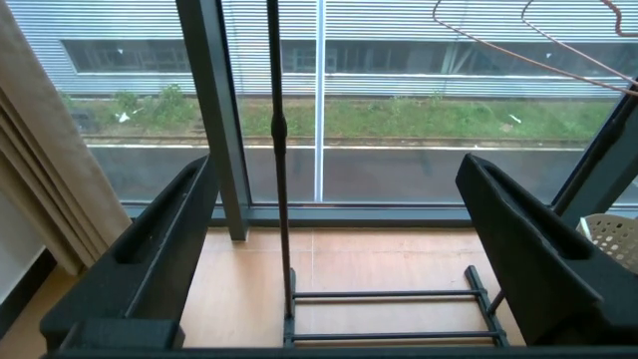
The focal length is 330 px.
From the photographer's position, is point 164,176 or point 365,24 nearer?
point 365,24

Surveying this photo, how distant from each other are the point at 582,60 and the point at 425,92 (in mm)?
516

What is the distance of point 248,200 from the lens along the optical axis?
1.548 m

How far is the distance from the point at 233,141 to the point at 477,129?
0.957 metres

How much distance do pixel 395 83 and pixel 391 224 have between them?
0.681 m

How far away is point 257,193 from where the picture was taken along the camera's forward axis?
5.169 feet

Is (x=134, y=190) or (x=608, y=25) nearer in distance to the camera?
(x=608, y=25)

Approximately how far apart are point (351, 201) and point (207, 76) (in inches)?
34.96

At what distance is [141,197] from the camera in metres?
1.581

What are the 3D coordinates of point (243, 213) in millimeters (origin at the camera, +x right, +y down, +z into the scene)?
(-316, 161, 1463)

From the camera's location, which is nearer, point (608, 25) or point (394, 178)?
point (608, 25)

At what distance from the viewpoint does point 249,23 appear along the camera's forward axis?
3.512 ft

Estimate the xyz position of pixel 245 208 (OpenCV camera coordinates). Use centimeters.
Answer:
(-31.2, 14.1, 148.3)

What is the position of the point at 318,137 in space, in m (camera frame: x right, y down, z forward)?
(0.017, -0.169, 1.351)

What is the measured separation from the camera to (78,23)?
104.5 cm

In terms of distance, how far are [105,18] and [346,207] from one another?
1186 millimetres

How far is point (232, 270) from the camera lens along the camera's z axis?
4.638 ft

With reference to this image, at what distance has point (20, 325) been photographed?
4.126 ft

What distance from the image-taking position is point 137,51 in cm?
110.2

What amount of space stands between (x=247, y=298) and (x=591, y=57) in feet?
4.971

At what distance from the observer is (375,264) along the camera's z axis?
1.403 metres
